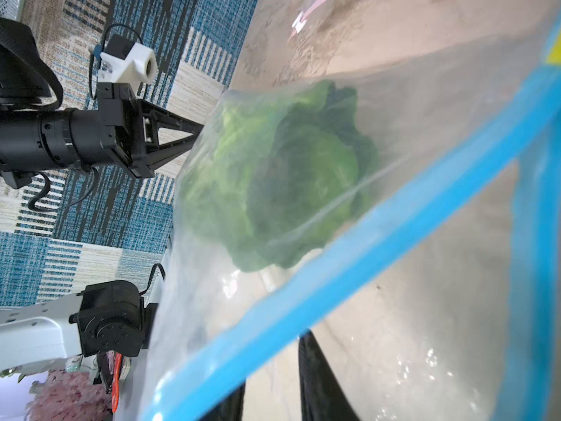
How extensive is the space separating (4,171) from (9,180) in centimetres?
1.2

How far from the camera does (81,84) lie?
1.529 ft

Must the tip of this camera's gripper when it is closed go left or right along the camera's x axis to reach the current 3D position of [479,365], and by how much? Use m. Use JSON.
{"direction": "right", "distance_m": 0.095}

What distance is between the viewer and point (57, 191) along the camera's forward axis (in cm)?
50.6

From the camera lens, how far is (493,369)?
0.358 ft

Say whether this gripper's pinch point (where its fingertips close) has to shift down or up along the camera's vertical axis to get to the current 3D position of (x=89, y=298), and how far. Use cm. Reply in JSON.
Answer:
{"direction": "down", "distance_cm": 6.3}

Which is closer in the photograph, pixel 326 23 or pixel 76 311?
pixel 326 23

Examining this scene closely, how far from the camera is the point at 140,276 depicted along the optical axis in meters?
0.661

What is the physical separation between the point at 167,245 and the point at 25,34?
1.724ft

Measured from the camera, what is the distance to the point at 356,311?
0.167 metres

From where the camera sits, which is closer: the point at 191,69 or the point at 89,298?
the point at 89,298

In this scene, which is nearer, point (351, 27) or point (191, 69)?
point (351, 27)

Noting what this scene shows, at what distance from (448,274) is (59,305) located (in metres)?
0.431

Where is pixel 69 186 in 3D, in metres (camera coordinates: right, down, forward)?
(-0.473, -0.050, 0.513)

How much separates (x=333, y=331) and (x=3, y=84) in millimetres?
351

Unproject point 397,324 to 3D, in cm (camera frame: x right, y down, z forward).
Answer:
(7.0, 6.4, 14.4)

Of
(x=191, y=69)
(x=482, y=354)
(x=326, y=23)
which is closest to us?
(x=482, y=354)

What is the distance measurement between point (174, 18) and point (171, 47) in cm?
5.4

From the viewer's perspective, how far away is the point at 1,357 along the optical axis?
0.876 ft

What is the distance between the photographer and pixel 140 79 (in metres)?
0.297

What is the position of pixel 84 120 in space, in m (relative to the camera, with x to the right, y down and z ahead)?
(-0.200, -0.085, 0.234)

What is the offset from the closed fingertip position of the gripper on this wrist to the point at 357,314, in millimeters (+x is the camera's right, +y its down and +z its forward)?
(55, 17, 70)

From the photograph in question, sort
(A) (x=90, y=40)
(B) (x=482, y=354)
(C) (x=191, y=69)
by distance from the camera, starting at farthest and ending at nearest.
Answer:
(C) (x=191, y=69)
(A) (x=90, y=40)
(B) (x=482, y=354)

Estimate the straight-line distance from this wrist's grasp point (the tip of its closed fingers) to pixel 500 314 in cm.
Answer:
10.4

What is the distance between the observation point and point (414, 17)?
182 millimetres

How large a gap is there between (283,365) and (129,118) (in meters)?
0.272

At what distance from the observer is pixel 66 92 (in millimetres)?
459
